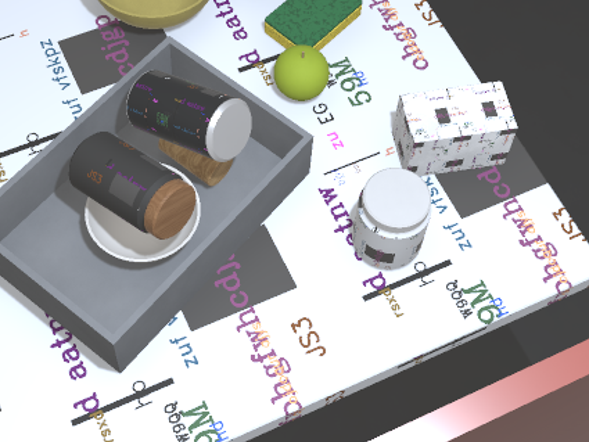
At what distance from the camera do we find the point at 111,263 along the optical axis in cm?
117.9

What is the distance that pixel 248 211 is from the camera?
1152 millimetres

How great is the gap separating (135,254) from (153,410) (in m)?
0.165

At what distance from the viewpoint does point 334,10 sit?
4.331 feet

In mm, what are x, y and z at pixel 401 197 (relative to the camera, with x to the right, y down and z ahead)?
(106, -23, 1126)

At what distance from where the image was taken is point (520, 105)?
7.960 feet

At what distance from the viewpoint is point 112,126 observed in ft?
4.058

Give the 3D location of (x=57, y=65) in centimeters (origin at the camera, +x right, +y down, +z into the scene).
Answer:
(-27.0, -17.7, 129.7)

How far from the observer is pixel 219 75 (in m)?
1.210

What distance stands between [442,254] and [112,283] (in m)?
0.345

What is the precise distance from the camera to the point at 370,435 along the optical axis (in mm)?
2068

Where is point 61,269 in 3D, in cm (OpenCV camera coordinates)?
(-23.9, 5.0, 117.4)

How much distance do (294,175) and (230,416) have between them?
0.861 ft

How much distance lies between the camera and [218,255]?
1156mm

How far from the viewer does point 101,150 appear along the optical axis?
112.6 cm
